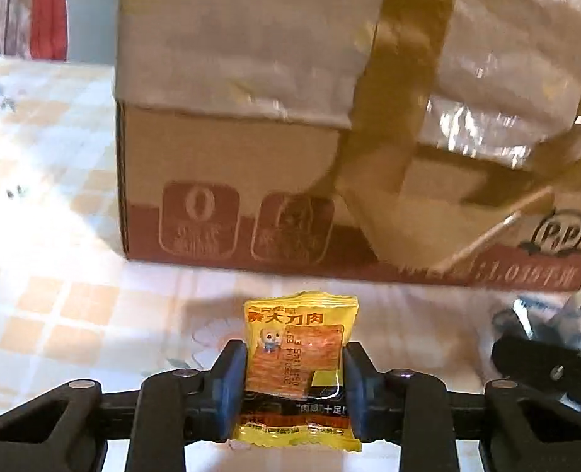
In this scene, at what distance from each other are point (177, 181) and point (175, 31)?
0.068m

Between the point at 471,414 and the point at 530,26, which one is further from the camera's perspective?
the point at 530,26

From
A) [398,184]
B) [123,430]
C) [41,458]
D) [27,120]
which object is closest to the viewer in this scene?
[41,458]

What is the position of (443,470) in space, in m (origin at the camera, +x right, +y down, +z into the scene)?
(0.024, 0.036, 0.064)

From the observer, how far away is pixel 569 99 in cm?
18.9

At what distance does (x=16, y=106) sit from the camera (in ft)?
1.158

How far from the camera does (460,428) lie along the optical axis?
91 millimetres

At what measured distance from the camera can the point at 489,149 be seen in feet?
0.654

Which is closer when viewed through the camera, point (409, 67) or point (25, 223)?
point (409, 67)

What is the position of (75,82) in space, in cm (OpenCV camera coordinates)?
(-20.9, -14.9, 40.9)

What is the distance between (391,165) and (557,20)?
101mm

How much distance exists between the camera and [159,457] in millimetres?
68

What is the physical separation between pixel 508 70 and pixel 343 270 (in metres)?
0.131

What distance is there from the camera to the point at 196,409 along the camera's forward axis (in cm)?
9.3

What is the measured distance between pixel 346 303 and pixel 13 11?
68.4cm

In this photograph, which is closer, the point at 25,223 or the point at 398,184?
the point at 398,184

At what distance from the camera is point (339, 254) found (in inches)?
9.48

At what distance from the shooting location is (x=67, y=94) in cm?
38.4

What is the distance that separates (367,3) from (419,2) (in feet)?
0.068

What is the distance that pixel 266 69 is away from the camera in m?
0.176

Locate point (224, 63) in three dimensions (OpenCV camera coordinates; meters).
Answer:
(-0.026, -0.067, 0.174)

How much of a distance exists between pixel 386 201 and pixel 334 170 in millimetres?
34

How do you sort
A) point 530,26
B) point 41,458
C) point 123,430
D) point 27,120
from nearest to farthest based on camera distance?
1. point 41,458
2. point 123,430
3. point 530,26
4. point 27,120
